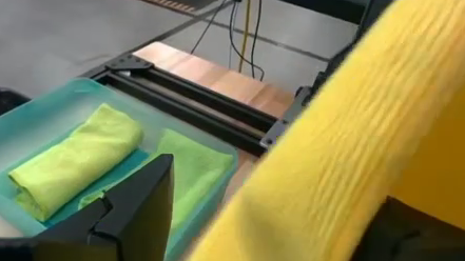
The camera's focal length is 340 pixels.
Prompt: The gripper needs to line up with the lime green towel at (60,171); what side-to-side move does that take, in cm?
Response: left: 16.2

Prompt: How far forward until the jaws are level with the lime green towel at (60,171), in cm? Number only.
Response: 21.9

Prompt: In which direction and by how much should the end effector translate sideways to align with the yellow cloth at (407,116), in cm?
Response: right: 3.1

Prompt: vertical distance from gripper axis to the lime green towel at (60,171) (tool frame), in cm?
Response: down: 12.9

Prompt: Going by the picture from the wrist, should the gripper shift up or shift down to point at the yellow cloth at (407,116)?
Response: up

